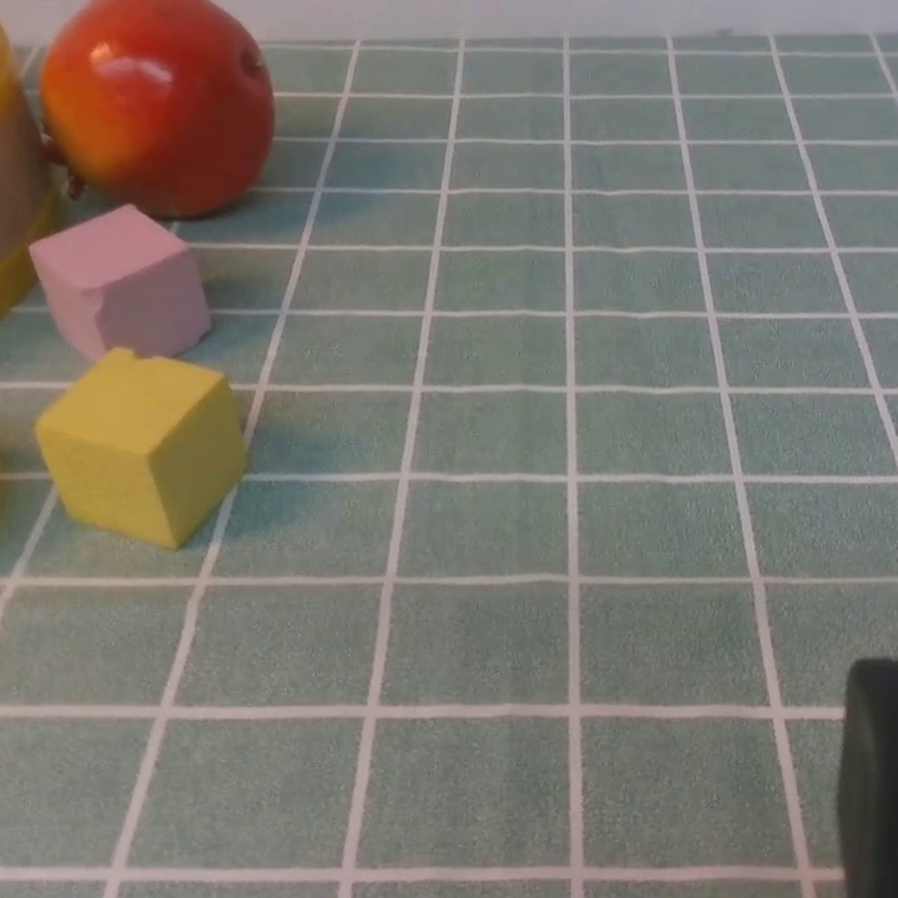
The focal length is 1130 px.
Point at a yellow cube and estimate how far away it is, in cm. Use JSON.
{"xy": [139, 432], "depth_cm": 28.9}
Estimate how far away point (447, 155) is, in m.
0.467
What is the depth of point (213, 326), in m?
0.381
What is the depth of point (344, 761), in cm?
26.1
